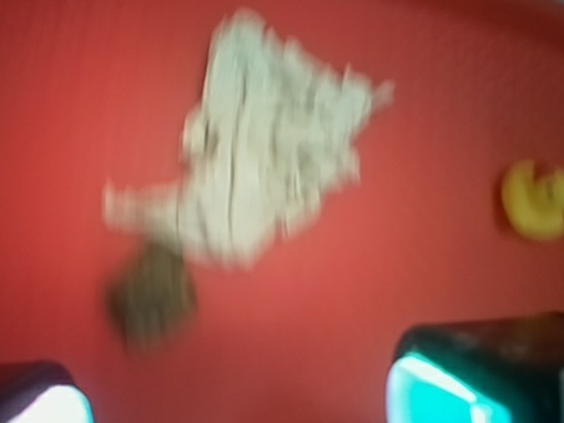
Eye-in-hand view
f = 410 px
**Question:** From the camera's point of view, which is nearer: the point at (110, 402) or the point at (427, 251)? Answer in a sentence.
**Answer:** The point at (110, 402) is closer to the camera.

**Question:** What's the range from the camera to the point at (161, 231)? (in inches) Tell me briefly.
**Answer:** Depth: 6.1 inches.

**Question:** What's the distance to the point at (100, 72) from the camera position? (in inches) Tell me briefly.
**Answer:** About 6.3 inches from the camera.

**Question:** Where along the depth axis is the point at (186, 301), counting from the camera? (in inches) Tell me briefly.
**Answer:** About 6.1 inches from the camera.

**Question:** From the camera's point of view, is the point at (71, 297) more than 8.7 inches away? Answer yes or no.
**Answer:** No

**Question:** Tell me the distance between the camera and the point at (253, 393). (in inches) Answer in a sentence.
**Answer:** The point at (253, 393) sits about 6.3 inches away.

